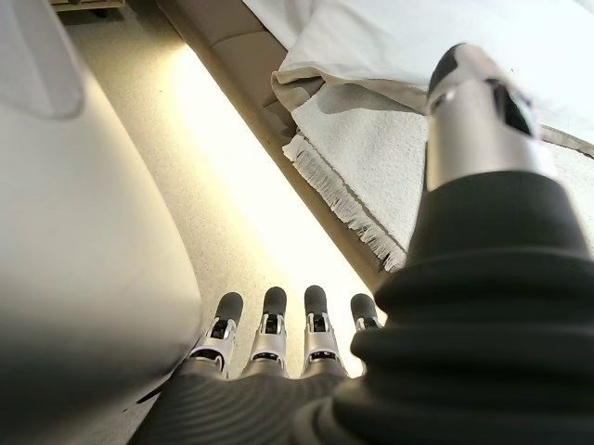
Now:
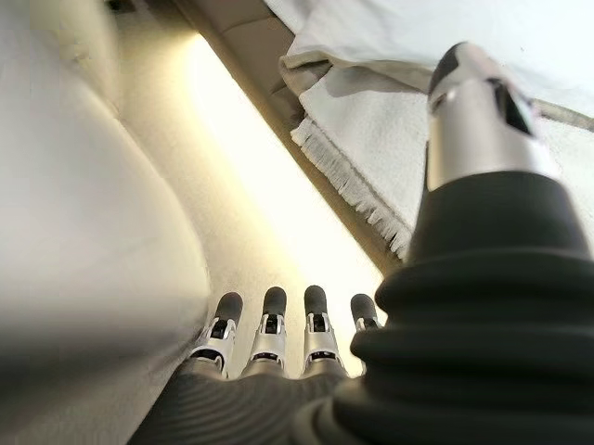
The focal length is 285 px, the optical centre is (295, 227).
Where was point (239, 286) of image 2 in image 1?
hidden
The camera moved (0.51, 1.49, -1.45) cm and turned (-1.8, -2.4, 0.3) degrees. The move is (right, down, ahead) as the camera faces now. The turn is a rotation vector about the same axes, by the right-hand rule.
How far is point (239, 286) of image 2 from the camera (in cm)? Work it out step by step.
Same point in image 1: hidden, so can't triangulate
Depth ~ 58.1 cm
